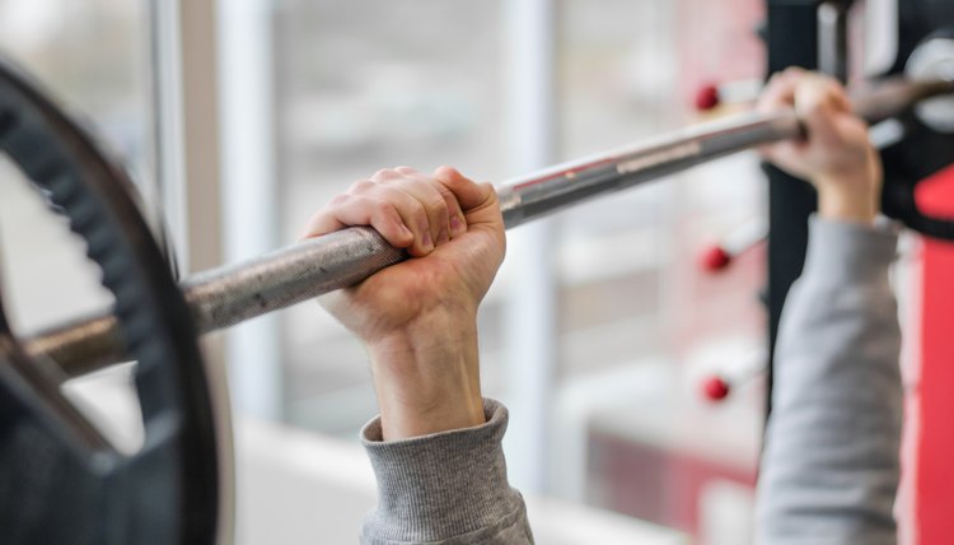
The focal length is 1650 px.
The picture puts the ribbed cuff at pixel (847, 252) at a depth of one hundred forty-one centimetres.
